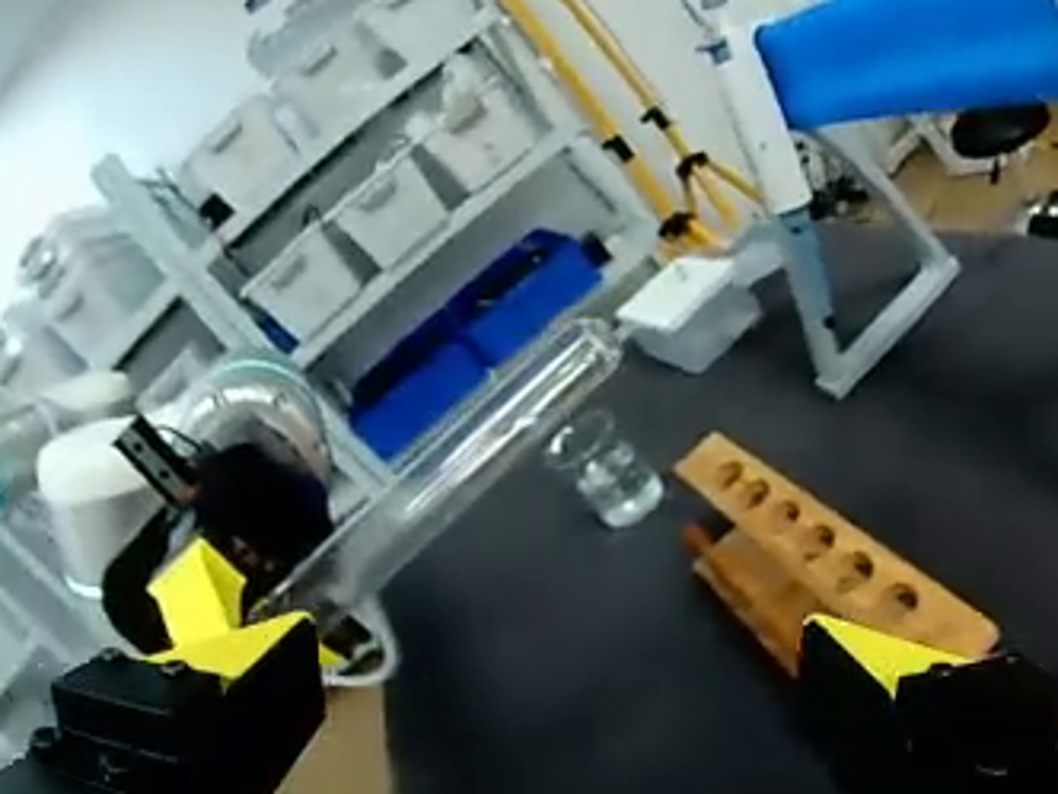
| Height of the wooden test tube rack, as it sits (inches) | 3 |
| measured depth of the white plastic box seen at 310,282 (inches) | 69 |
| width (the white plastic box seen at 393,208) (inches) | 10 |
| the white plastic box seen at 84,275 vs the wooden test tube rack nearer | wooden test tube rack |
